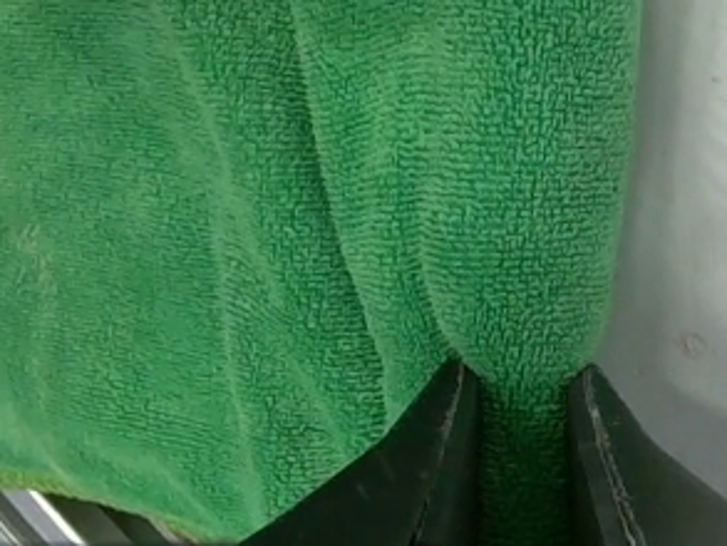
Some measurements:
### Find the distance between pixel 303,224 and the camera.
Approximately 16.7 centimetres.

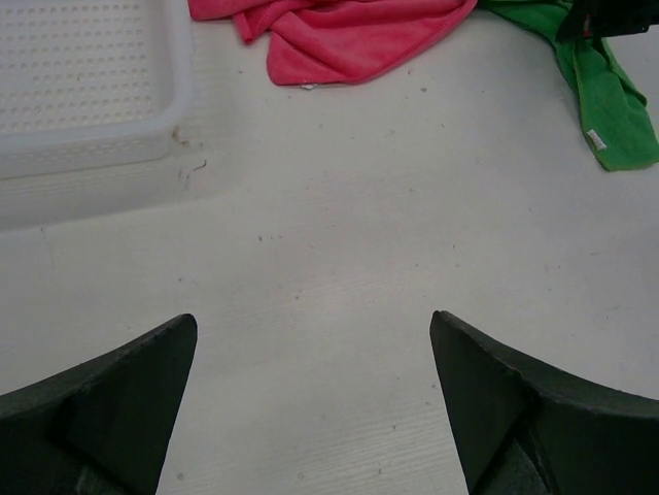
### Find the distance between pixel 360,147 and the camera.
Approximately 41.0 centimetres.

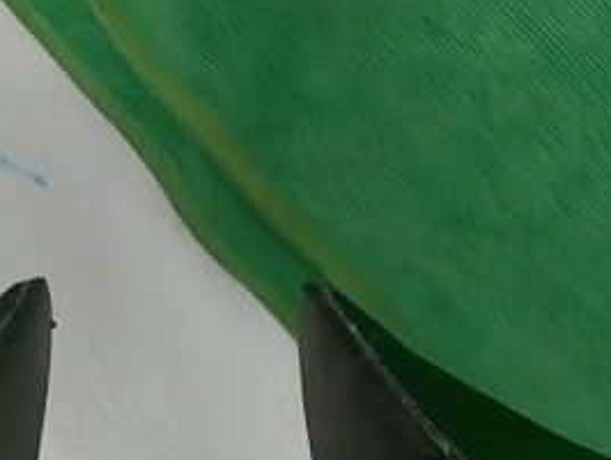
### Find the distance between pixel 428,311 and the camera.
Approximately 20.3 centimetres.

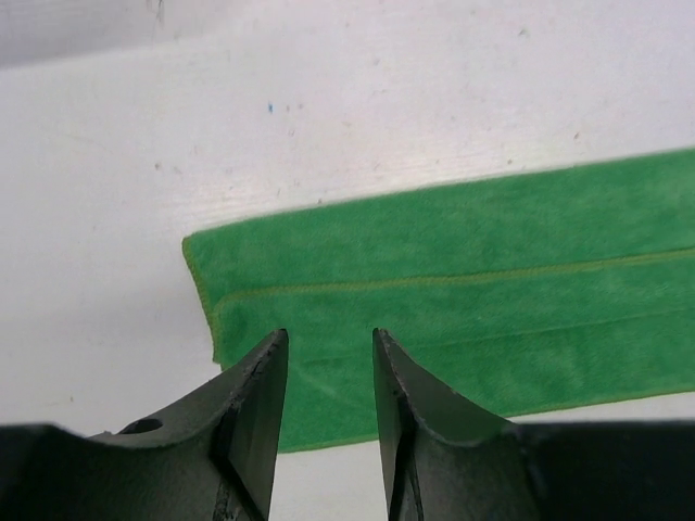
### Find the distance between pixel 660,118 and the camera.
Approximately 25.9 centimetres.

